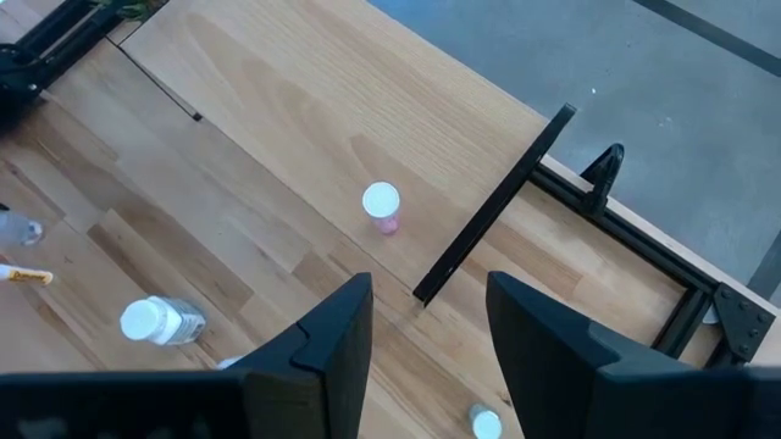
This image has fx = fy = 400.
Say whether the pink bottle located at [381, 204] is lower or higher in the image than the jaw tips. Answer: Higher
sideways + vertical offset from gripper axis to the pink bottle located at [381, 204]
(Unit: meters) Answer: left 0.023, down 0.032
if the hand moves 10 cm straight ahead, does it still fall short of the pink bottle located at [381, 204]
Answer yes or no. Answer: Yes
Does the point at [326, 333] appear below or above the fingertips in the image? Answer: Below
